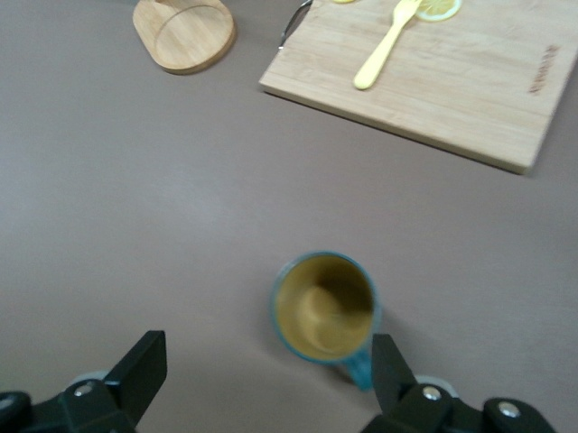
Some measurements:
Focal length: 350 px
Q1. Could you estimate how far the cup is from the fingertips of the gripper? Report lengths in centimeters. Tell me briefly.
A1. Approximately 19.2 centimetres.

